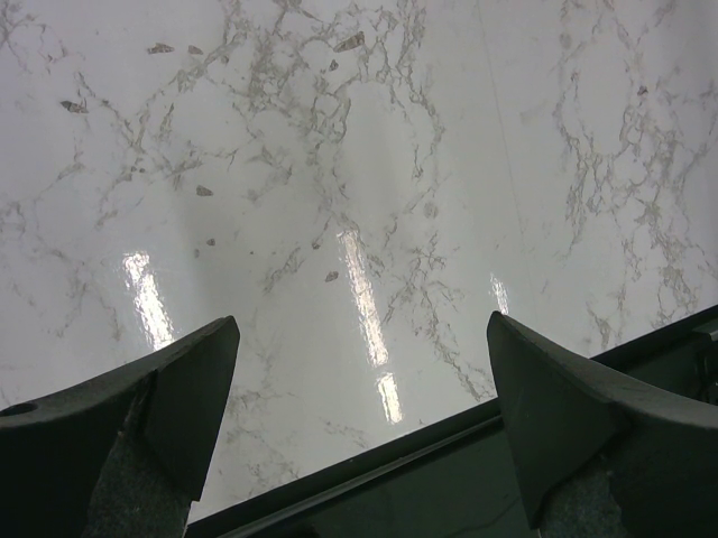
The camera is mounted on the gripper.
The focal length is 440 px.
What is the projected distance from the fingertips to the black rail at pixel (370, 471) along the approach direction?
0.7 inches
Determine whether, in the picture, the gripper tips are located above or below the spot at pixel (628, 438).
above
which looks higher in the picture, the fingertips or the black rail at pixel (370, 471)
the fingertips
